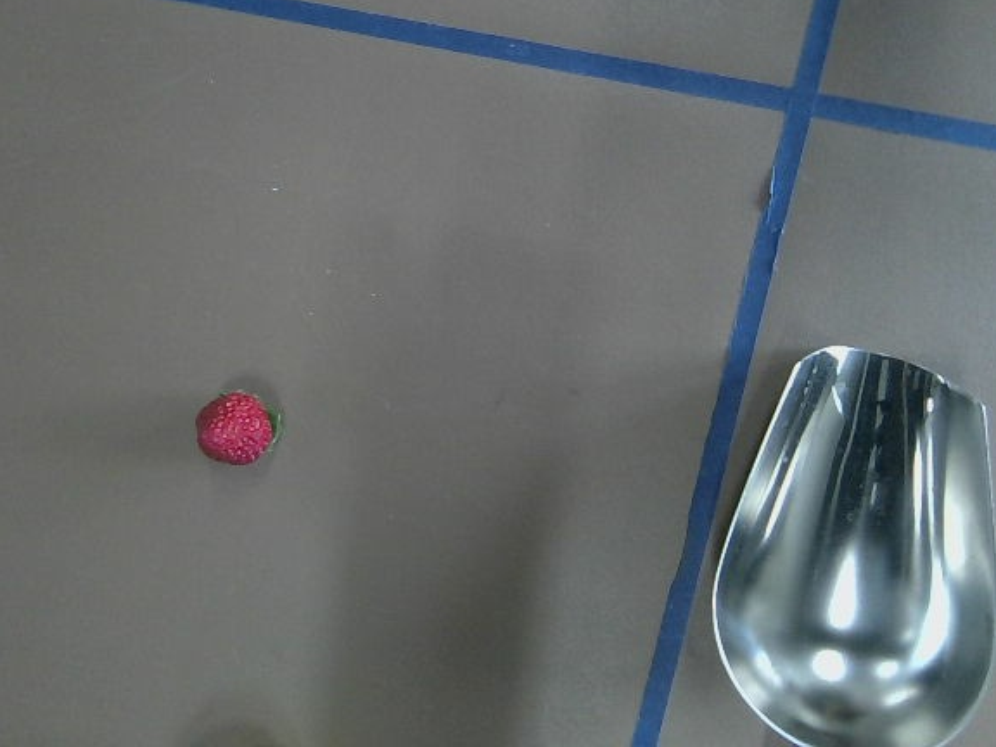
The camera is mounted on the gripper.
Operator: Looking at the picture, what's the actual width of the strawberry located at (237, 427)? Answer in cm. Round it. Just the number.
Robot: 3
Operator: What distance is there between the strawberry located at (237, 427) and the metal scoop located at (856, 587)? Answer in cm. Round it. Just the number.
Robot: 25
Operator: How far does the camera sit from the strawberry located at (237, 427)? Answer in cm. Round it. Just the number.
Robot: 34
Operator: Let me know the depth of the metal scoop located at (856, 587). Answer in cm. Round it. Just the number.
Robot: 31
